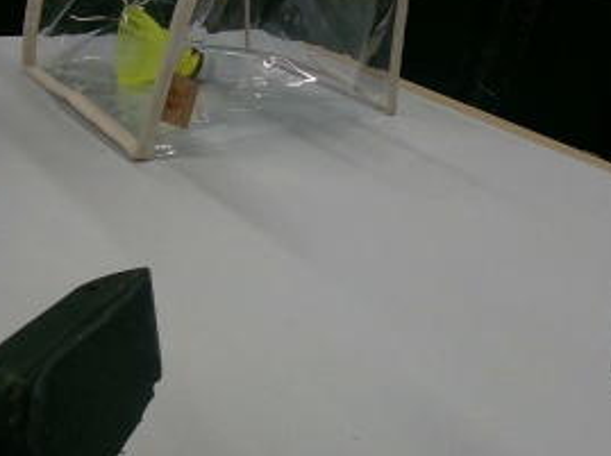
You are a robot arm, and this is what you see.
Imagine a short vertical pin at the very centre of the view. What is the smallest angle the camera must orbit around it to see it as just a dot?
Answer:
approximately 58 deg
